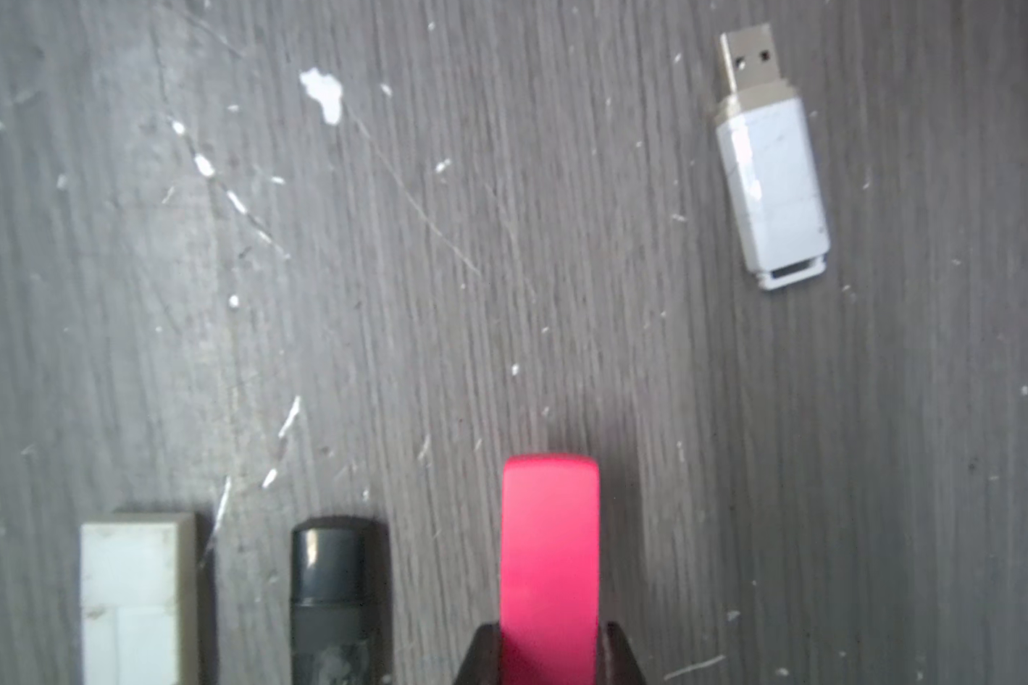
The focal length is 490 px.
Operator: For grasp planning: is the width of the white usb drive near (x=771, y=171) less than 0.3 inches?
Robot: No
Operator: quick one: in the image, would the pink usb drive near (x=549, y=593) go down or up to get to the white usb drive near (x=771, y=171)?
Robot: Up
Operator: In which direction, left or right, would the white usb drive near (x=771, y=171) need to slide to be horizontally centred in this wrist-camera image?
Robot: Left
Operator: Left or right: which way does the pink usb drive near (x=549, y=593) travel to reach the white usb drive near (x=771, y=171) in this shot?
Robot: Right
